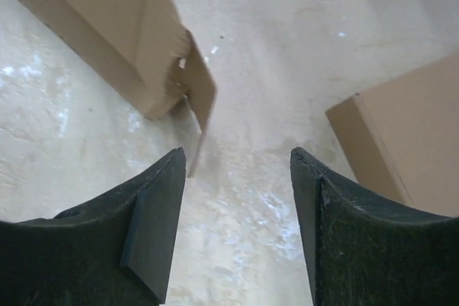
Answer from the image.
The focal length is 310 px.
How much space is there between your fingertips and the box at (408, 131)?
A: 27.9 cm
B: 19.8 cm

B: 19.8 cm

